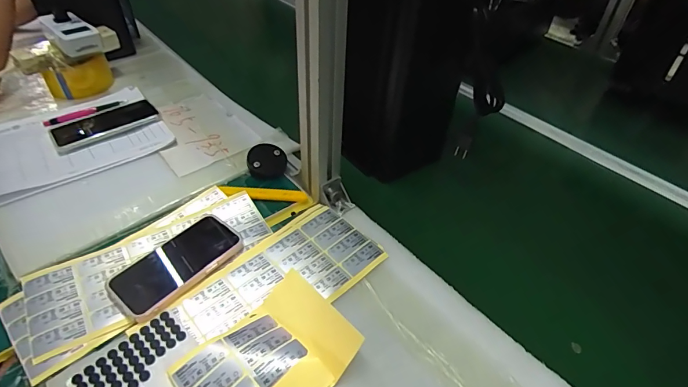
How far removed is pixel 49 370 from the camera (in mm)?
405

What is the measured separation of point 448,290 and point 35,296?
467 millimetres

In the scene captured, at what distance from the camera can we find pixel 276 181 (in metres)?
0.62

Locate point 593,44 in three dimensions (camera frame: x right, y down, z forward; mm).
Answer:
(628, -376, 1033)

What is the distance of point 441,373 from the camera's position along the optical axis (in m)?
0.41

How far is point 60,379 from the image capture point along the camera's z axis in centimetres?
40.0

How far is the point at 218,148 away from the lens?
0.66 m

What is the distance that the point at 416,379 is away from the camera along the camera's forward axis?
0.41 m

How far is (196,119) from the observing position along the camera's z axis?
0.72 meters

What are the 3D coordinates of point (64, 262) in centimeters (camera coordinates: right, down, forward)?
(-33.6, 8.3, 49.4)

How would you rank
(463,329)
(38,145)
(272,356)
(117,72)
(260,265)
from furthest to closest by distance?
1. (117,72)
2. (38,145)
3. (260,265)
4. (463,329)
5. (272,356)

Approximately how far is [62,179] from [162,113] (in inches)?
7.74

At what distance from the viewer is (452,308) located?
457mm

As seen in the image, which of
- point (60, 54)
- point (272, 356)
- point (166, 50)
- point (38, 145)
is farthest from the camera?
point (166, 50)

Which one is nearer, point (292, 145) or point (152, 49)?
point (292, 145)

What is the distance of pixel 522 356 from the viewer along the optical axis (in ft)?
1.38

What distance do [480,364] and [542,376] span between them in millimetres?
60

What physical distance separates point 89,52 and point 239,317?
0.59 meters

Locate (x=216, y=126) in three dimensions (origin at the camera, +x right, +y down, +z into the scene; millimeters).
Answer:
(-221, -117, 707)

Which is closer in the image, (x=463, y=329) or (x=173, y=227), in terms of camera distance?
(x=463, y=329)

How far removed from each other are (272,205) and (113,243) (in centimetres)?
20.7

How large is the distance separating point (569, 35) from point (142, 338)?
1.20 m

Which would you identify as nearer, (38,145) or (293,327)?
(293,327)
